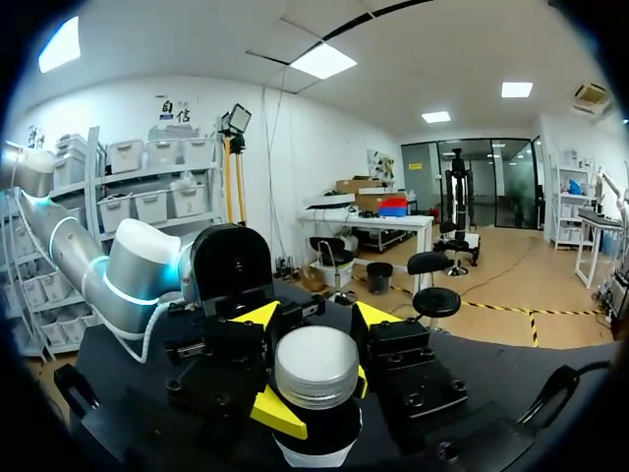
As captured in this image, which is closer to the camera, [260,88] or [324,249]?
[324,249]

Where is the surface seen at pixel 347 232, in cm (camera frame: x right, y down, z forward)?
(42.8, 0.0, 314.5)

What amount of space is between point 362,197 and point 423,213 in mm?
2921

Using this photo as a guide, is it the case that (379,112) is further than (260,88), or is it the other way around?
(379,112)

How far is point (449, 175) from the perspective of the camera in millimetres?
2391

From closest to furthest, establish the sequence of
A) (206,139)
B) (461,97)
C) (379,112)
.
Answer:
(206,139) → (461,97) → (379,112)

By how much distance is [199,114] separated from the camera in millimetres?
1722

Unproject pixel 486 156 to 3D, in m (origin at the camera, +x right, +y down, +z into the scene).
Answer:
(4.057, -1.841, 3.573)

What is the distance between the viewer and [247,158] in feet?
7.221

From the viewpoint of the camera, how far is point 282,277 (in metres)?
2.529

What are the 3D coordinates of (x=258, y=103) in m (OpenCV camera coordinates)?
(-0.774, -1.651, 2.209)

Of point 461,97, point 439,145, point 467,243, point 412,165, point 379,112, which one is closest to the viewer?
point 467,243

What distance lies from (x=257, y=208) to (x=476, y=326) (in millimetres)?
2497

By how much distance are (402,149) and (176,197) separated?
5538 mm

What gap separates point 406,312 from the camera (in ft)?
5.115

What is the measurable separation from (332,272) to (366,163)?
2.668 m

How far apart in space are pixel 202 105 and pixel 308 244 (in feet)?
7.403

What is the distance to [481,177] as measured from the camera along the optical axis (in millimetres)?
3794

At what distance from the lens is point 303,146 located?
9.070 ft

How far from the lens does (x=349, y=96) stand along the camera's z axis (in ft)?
9.202

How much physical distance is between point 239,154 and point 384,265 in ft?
5.930

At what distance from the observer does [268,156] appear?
2399mm

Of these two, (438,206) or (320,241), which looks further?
(438,206)
